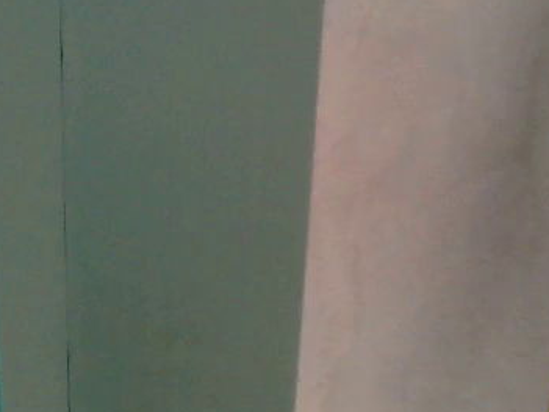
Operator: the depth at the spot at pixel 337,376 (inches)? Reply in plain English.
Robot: The spot at pixel 337,376 sits 11.3 in from the camera.
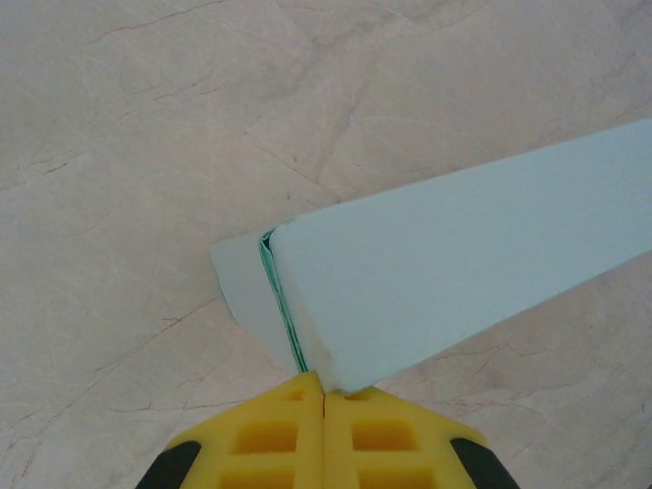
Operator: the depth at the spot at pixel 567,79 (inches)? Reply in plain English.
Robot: The spot at pixel 567,79 sits 10.9 in from the camera.
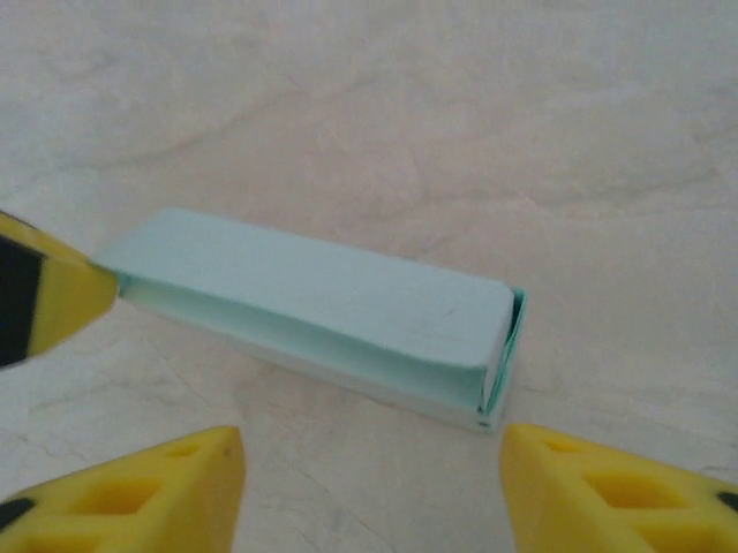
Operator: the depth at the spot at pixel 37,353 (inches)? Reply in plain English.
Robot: The spot at pixel 37,353 sits 5.8 in from the camera.
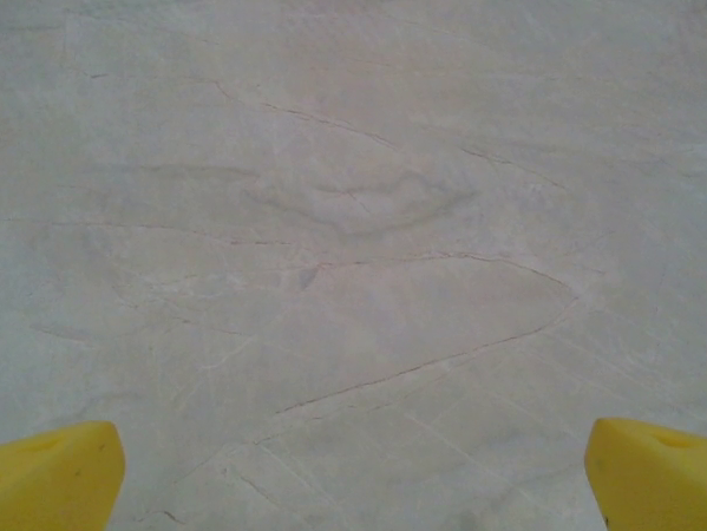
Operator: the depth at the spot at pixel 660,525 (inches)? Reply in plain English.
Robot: The spot at pixel 660,525 sits 2.9 in from the camera.
